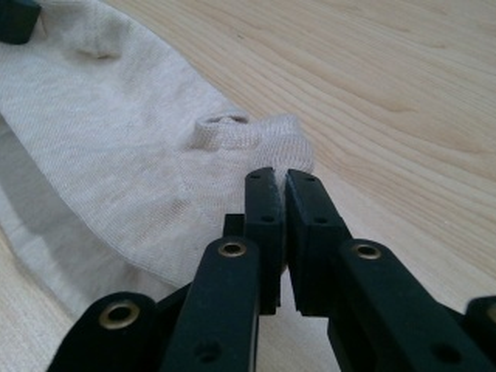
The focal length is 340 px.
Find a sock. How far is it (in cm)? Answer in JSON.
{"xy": [144, 148], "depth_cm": 13.3}
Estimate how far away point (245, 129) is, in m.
0.118
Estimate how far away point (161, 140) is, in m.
0.136
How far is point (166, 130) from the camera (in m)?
0.140
